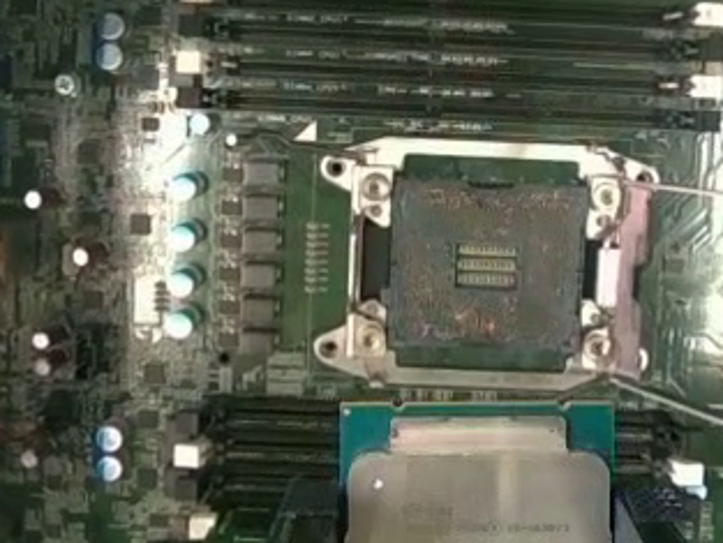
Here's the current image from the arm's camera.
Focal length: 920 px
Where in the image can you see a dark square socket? <483, 269>
